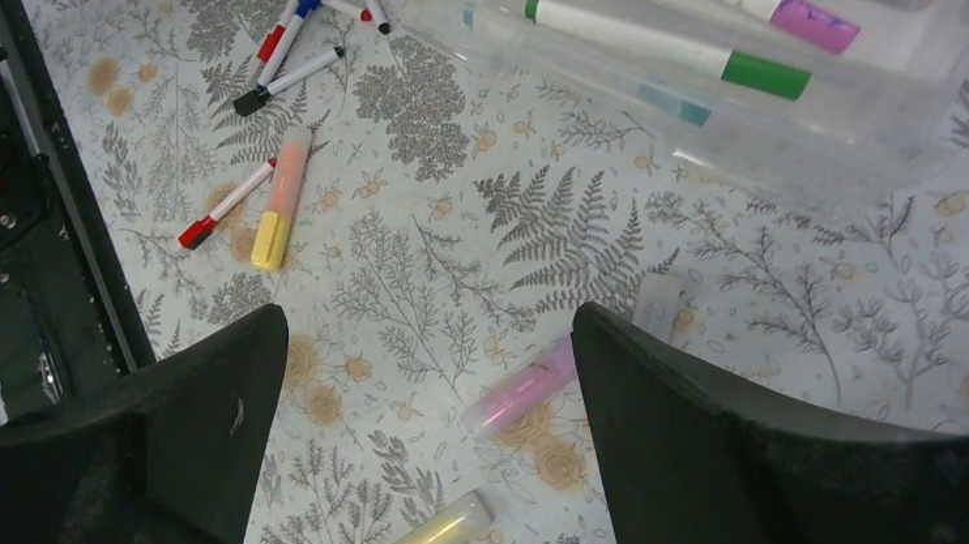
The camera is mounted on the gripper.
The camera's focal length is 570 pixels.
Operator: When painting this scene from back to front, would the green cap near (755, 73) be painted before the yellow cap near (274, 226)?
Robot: no
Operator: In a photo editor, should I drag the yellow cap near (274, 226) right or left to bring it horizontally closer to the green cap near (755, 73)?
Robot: right
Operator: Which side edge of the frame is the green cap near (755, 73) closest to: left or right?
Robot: right
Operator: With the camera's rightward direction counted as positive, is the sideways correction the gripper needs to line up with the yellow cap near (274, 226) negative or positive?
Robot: negative
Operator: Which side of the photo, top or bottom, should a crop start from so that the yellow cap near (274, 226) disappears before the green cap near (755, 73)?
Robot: bottom
